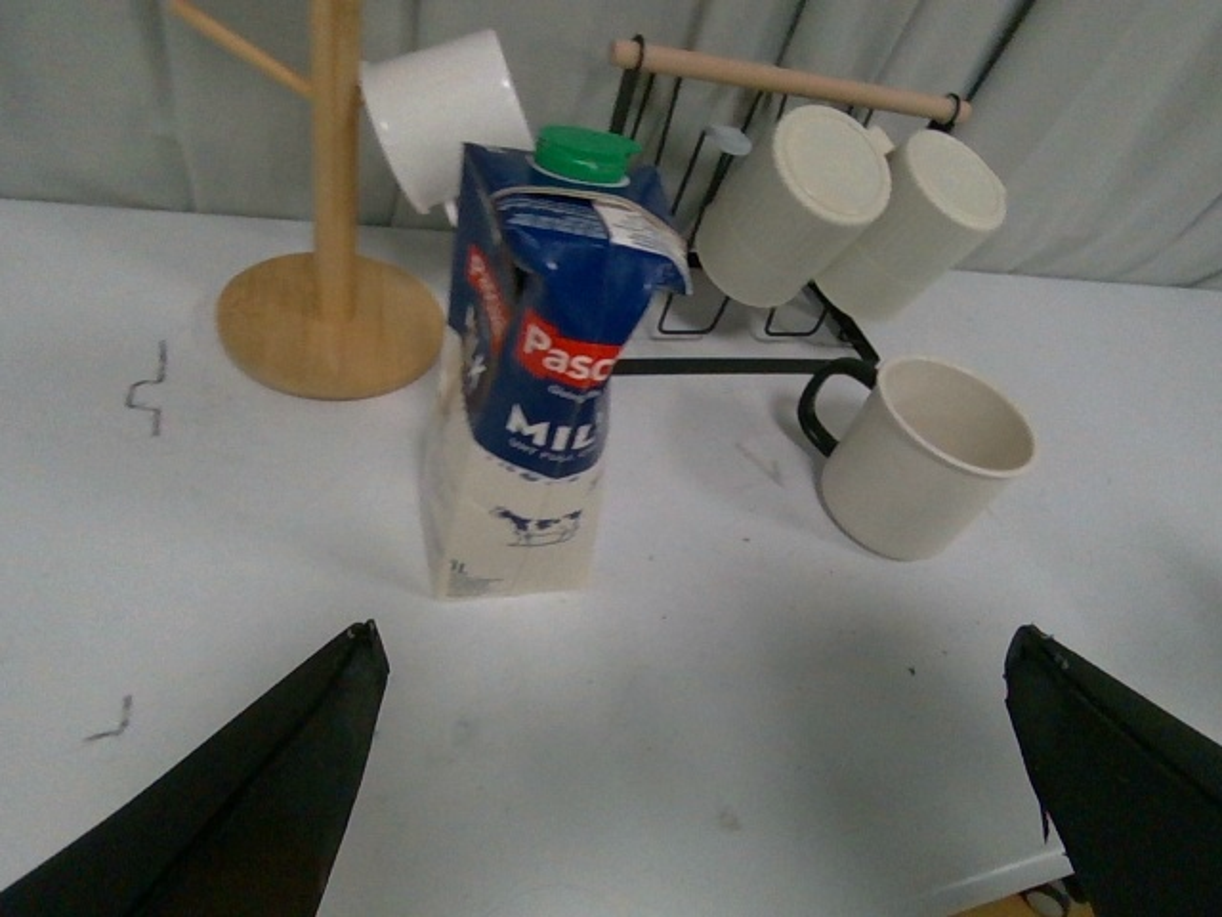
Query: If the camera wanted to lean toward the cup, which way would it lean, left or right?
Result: right
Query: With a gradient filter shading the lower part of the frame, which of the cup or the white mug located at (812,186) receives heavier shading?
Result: the cup
